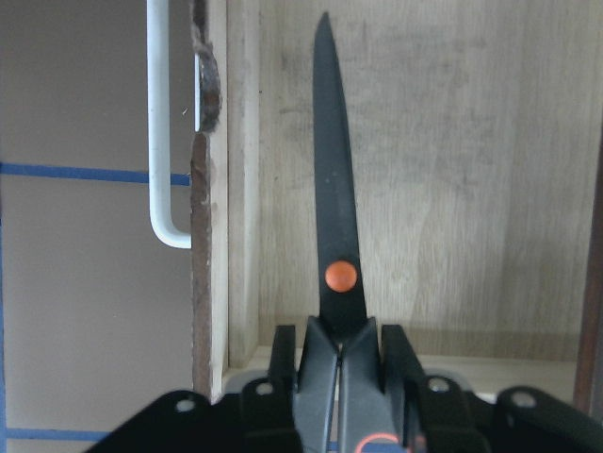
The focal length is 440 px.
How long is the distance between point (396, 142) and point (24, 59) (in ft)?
1.075

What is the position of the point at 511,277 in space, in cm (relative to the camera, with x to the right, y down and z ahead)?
(12.6, 3.2, 26.7)

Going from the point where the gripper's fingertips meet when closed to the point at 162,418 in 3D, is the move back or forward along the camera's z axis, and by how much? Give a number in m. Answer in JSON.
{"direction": "back", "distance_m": 0.059}

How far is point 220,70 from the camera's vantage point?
226mm

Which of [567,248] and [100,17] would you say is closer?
[567,248]

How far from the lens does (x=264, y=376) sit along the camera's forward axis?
0.127 m

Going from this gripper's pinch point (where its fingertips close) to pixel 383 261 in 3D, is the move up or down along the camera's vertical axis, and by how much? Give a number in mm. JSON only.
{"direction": "up", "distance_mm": 36}

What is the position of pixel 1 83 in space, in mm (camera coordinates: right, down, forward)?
(-261, -122, 372)

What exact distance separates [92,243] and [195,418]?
324mm

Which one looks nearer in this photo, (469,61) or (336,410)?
(336,410)

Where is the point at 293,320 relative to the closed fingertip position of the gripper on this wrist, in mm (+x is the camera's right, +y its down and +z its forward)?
(-20, 2, 116)

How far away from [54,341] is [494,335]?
36.2 centimetres

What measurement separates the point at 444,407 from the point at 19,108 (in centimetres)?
41.5

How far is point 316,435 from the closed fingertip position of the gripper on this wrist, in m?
0.021

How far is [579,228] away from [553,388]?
97mm

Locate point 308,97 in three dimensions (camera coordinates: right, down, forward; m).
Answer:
(0.002, -0.079, 0.272)

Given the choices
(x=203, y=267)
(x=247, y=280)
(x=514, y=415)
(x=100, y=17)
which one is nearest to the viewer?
(x=514, y=415)

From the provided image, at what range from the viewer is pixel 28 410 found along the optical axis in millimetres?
389

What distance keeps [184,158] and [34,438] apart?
288 millimetres

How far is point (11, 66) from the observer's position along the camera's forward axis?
14.63 inches

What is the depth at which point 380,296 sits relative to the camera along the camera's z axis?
27.1 centimetres

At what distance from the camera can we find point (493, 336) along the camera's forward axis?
268 millimetres

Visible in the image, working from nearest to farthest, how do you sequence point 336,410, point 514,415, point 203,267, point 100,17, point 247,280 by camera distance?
point 514,415, point 336,410, point 203,267, point 247,280, point 100,17

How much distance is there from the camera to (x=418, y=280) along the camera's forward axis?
10.62 inches

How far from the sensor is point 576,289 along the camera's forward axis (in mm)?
266

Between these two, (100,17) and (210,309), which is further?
(100,17)

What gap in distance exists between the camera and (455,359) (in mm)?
266
